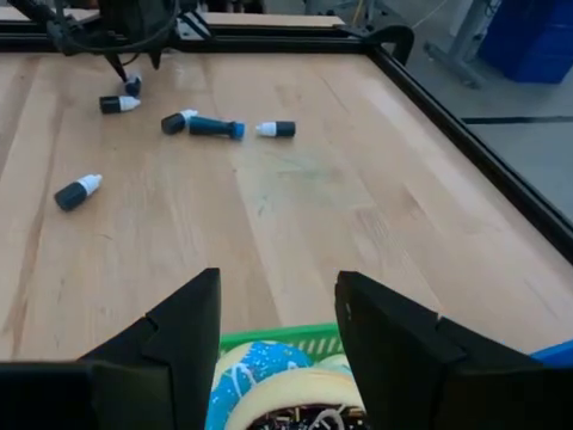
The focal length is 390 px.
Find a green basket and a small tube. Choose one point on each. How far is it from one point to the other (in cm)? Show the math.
Green basket: pixel (315, 339), depth ≈ 23.9 cm
Small tube: pixel (72, 196), depth ≈ 35.3 cm
Offset in the image plane ≈ 22.1 cm
Depth offset = 35.3 − 23.9 = 11.4 cm
Total distance = √(offset in the image plane² + depth offset²) = √(22.1² + 11.4²) = 24.9 cm
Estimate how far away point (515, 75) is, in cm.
271.0
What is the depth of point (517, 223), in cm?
40.5
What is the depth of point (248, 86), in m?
0.559
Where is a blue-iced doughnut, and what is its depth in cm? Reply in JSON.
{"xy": [257, 360], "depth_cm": 20.8}
